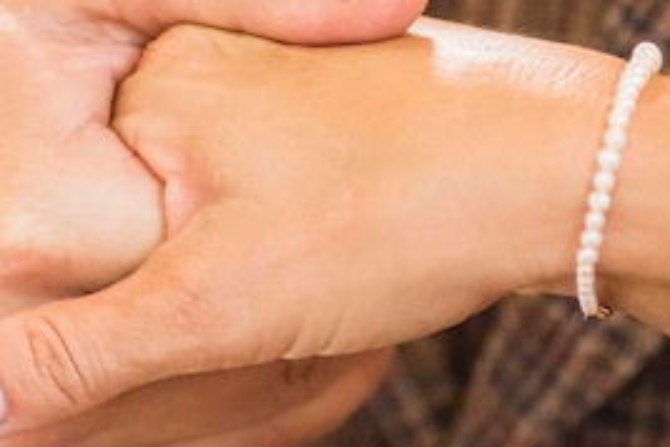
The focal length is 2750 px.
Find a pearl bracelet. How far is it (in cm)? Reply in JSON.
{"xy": [608, 172], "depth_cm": 56.2}
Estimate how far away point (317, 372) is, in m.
0.626
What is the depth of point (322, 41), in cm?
59.9
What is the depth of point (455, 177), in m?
0.575
